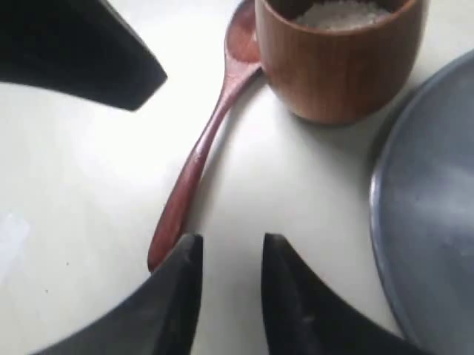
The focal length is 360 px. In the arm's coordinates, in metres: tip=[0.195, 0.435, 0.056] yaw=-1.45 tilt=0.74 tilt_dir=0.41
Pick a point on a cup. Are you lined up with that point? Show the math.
Cup: pixel (333, 77)
Where the gripper would land if it went straight down: (265, 270)
Error right in the picture ≈ 0.037 m
Error up in the picture ≈ 0.073 m
Picture right, in the arm's axes = (cos(yaw), sin(yaw)) = (cos(-1.45), sin(-1.45)) = (0.121, -0.993)
Picture up, in the arm's axes = (-sin(yaw), cos(yaw)) = (0.993, 0.121)
Move = error right × picture right + error up × picture up = 0.037 × (0.121, -0.993) + 0.073 × (0.993, 0.121) = (0.077, -0.028) m
Target = tip + move = (0.195, 0.435) + (0.077, -0.028) = (0.272, 0.407) m
Length of the move = √(0.077² + (-0.028)²) = 0.082 m
Lined up (within 0.02 m)? 0.082 ≥ 0.02, so no
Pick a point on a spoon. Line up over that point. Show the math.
Spoon: pixel (241, 47)
Where the gripper would land if it went straight down: (265, 270)
Error right in the picture ≈ -0.013 m
Error up in the picture ≈ 0.133 m
Picture right, in the arm's axes = (cos(yaw), sin(yaw)) = (cos(-1.45), sin(-1.45)) = (0.121, -0.993)
Picture up, in the arm's axes = (-sin(yaw), cos(yaw)) = (0.993, 0.121)
Move = error right × picture right + error up × picture up = -0.013 × (0.121, -0.993) + 0.133 × (0.993, 0.121) = (0.130, 0.029) m
Target = tip + move = (0.195, 0.435) + (0.130, 0.029) = (0.325, 0.464) m
Length of the move = √(0.130² + 0.029²) = 0.133 m
Already lined up (within 0.02 m)? 0.133 ≥ 0.02, so no
